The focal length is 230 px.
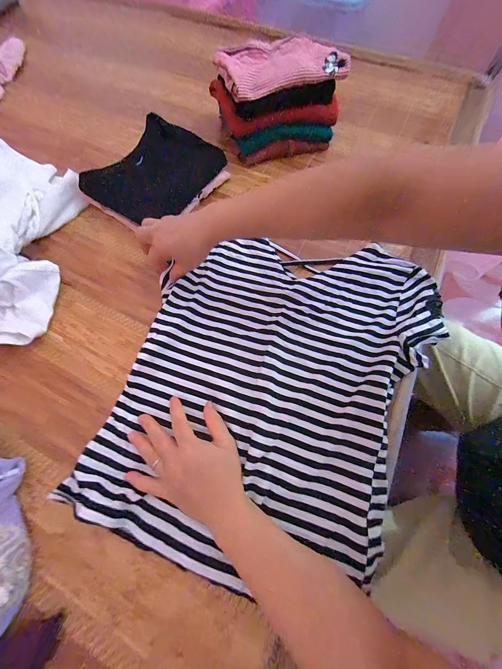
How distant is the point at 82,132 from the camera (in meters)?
0.538

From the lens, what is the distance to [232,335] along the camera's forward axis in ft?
1.154

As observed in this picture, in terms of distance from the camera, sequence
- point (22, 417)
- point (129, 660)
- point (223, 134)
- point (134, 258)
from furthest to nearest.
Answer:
point (223, 134), point (134, 258), point (22, 417), point (129, 660)

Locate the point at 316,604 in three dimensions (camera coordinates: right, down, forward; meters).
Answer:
(0.063, 0.257, 0.223)

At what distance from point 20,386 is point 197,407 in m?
0.262

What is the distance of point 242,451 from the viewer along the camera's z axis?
0.294 meters

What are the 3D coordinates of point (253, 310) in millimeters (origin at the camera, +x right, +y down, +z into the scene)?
(3, -37, 366)

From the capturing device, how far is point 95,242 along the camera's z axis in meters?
0.417

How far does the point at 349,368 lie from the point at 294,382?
0.079 m

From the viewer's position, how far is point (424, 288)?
1.207ft

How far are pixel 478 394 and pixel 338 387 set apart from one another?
0.291 metres

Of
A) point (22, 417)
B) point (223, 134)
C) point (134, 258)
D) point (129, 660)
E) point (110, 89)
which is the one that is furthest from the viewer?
point (110, 89)

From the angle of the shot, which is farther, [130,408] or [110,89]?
[110,89]

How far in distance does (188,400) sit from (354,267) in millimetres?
330

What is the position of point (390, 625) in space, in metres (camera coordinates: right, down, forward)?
(0.129, 0.271, 0.218)

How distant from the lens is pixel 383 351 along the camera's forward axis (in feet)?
1.071

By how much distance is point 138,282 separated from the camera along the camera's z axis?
1.276 ft

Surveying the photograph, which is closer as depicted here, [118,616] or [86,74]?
[118,616]

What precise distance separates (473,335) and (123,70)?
0.996m

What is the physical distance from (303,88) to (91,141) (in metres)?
0.464

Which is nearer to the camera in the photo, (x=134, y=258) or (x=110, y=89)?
(x=134, y=258)

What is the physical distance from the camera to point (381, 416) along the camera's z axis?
0.973 ft

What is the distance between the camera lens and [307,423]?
0.306m
